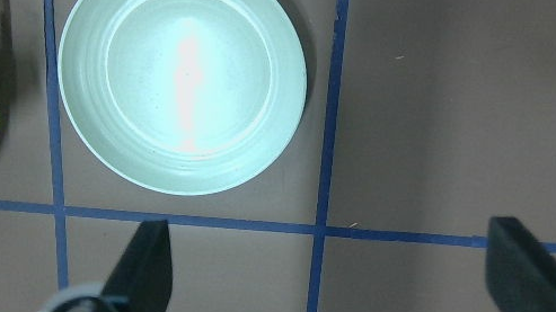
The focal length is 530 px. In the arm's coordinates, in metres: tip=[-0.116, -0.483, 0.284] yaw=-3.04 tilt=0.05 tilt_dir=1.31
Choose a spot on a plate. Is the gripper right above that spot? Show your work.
Plate: pixel (182, 65)
Where the gripper would land: (317, 62)
Offset right in the image ≈ -0.110 m
Offset up in the image ≈ 0.000 m
Image right, in the arm's axes = (cos(yaw), sin(yaw)) = (cos(-3.04), sin(-3.04)) = (-0.995, -0.101)
Image up, in the arm's axes = (-sin(yaw), cos(yaw)) = (0.101, -0.995)
Move = offset right × image right + offset up × image up = -0.110 × (-0.995, -0.101) + 0.000 × (0.101, -0.995) = (0.109, 0.011) m
Goal = tip + move = (-0.116, -0.483) + (0.109, 0.011) = (-0.007, -0.472) m
Distance to move = √(0.109² + 0.011²) = 0.110 m
Lined up (within 0.02 m)? 0.110 ≥ 0.02, so no
